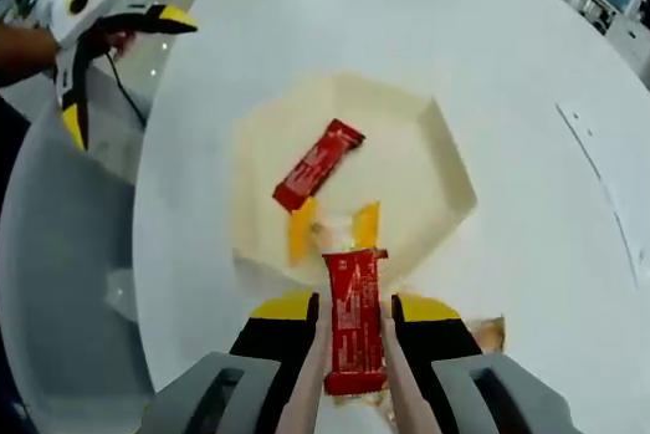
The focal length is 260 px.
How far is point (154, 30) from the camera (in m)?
0.177
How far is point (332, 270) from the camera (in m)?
0.138
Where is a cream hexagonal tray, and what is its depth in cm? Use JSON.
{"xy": [407, 166], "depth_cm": 24.2}
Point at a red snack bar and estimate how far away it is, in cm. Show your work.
Position in the image: (302, 183)
Opposite edges: (279, 203), (351, 127)
Apparent span = √((351 − 279)² + (203 − 127)²) = 105 px
Actual span ≈ 9.7 cm
Distance from the camera = focal length × actual span ÷ apparent span = 260 × 9.7 ÷ 105 = 24.0 cm
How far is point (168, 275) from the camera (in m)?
0.195
